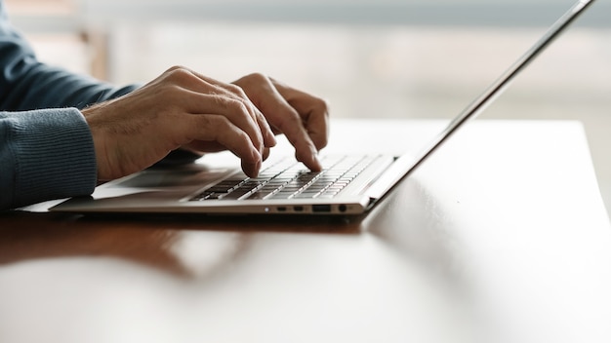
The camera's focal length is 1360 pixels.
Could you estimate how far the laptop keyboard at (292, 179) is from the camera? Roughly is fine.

1120 millimetres

